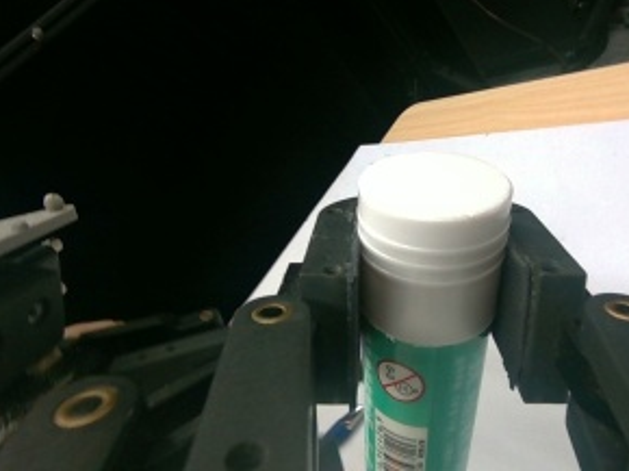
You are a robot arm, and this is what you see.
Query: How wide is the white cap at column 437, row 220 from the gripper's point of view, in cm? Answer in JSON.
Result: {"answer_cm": 2.4}
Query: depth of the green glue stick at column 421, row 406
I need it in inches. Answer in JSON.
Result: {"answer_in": 3.6}
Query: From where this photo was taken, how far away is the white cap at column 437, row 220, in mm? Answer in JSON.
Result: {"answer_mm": 75}
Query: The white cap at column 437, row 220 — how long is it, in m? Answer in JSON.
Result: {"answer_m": 0.036}
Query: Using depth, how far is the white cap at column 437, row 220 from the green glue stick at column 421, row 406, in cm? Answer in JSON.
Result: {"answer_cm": 4.0}
